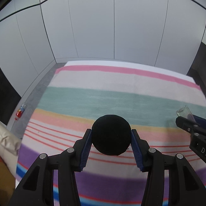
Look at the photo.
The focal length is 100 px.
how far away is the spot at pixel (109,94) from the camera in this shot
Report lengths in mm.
239 millimetres.
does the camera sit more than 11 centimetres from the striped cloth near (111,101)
Yep.
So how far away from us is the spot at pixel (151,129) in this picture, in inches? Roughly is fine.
7 inches.
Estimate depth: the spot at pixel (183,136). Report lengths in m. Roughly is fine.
0.16 metres.
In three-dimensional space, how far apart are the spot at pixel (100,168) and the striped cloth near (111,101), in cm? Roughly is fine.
15 centimetres.
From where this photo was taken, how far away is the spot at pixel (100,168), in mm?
144 millimetres.
